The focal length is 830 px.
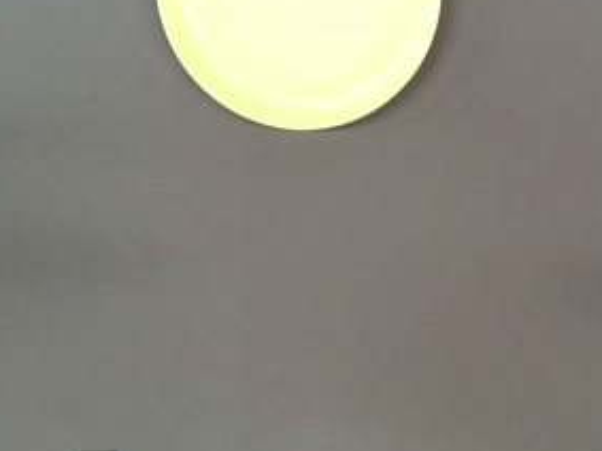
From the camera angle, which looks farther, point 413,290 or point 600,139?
point 413,290

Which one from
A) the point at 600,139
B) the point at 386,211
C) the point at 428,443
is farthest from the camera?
the point at 428,443

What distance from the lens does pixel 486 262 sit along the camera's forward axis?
1.889ft

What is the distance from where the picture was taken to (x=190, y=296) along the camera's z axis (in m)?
0.62

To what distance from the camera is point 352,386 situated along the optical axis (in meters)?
0.62

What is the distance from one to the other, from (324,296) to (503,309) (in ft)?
0.42

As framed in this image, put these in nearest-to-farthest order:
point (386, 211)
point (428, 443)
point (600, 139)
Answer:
point (600, 139), point (386, 211), point (428, 443)

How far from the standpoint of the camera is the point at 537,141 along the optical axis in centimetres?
54.4

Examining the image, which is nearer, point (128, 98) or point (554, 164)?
point (554, 164)

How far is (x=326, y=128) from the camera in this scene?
1.865ft

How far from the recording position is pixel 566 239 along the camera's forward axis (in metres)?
0.56

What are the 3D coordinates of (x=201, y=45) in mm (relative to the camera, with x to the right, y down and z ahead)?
(-65, -120, 559)

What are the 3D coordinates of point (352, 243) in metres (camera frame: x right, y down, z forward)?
(0.037, 0.012, 0.590)

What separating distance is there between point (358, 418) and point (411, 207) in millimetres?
171

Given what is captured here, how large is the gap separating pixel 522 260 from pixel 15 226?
36.6 cm

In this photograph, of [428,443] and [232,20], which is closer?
[232,20]

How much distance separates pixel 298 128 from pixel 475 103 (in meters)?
0.12

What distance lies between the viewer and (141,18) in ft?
1.87

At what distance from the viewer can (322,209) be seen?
587mm

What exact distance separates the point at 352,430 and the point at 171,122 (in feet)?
0.87

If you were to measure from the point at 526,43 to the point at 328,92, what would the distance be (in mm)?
136

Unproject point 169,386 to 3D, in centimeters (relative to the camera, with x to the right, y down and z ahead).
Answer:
(-9.7, 12.0, 65.1)

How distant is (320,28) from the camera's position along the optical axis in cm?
54.4
